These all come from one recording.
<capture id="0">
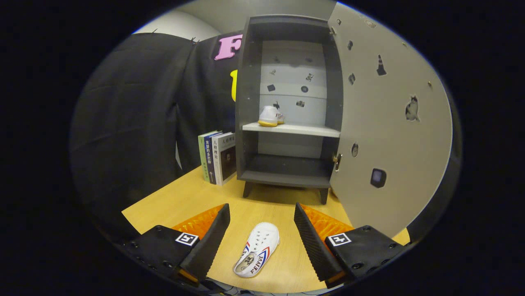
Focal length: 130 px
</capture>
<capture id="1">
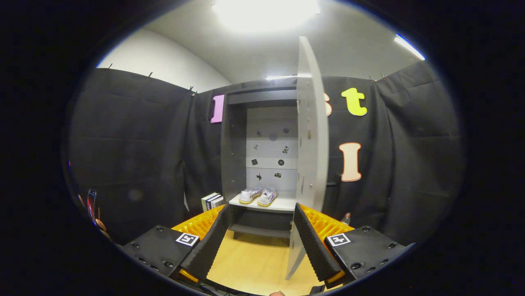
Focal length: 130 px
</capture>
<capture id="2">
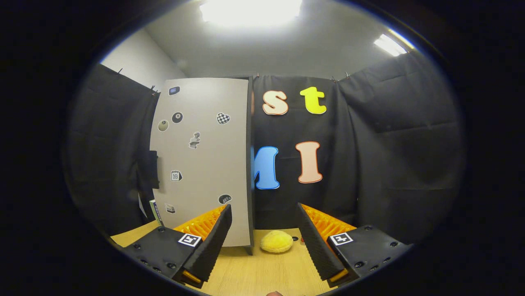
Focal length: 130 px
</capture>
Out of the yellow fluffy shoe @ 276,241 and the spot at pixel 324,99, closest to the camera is the yellow fluffy shoe @ 276,241.
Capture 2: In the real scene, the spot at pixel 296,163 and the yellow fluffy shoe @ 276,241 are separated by 23.2 inches, point to point.
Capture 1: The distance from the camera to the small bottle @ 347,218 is 24.3 inches.
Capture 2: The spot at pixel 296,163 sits 36.0 inches from the camera.
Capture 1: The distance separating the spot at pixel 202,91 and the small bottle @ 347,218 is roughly 71.4 inches.
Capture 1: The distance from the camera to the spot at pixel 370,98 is 30.7 inches.
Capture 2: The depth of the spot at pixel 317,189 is 34.7 inches.
